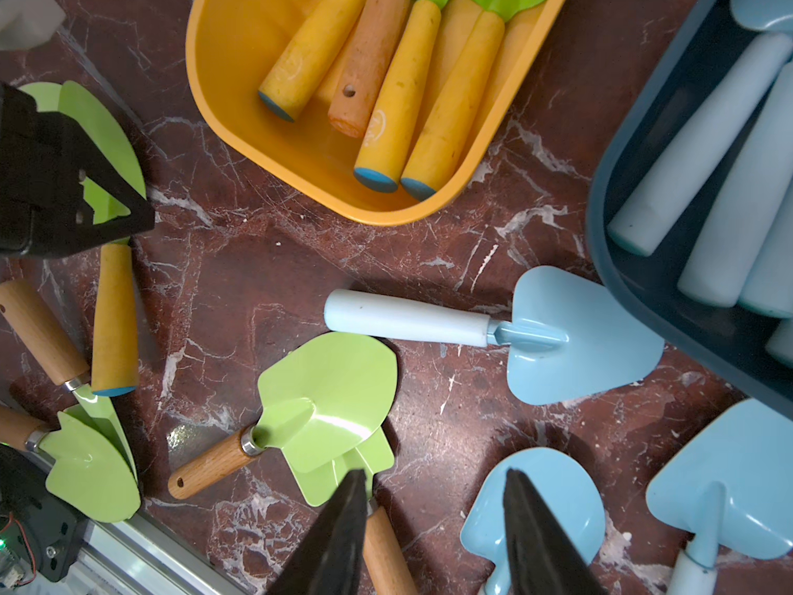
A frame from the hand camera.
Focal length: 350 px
Question: How far left or right of the fingertips is the blue box near (638, 272)? [inches] Digits only. Positive means right.
Answer: 4.5

Question: Give the along-axis distance from the fingertip plane to the blue box near (638, 272). [inches] Digits only.
Answer: 4.7

